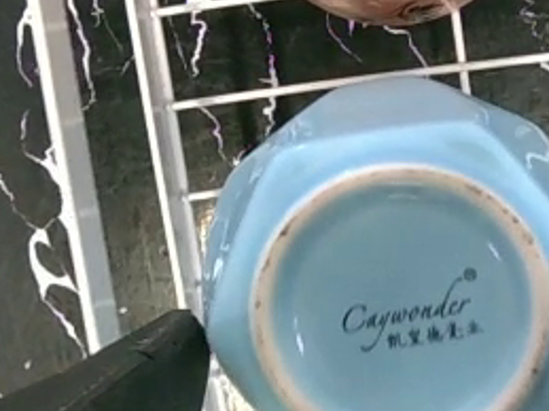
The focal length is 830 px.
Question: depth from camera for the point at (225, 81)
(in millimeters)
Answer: 288 mm

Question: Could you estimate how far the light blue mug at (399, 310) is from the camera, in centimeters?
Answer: 12.7 cm

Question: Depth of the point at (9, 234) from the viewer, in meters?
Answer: 0.305 m

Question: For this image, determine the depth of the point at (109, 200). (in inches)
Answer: 11.7 in

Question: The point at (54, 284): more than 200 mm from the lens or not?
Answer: yes

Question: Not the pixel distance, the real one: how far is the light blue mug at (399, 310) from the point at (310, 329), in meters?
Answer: 0.014 m

